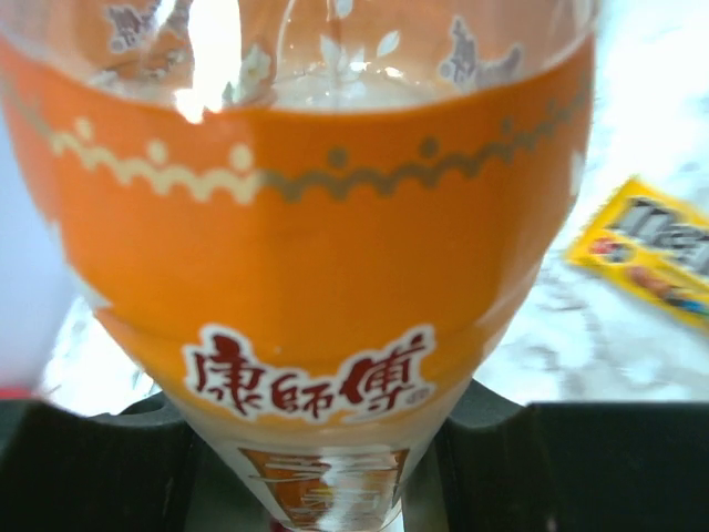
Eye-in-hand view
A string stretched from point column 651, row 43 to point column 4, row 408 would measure 36.6 cm.
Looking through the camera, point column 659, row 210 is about 25.2 cm away.
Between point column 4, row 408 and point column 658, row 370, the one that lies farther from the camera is point column 658, row 370.
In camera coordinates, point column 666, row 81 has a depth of 27.3 cm.
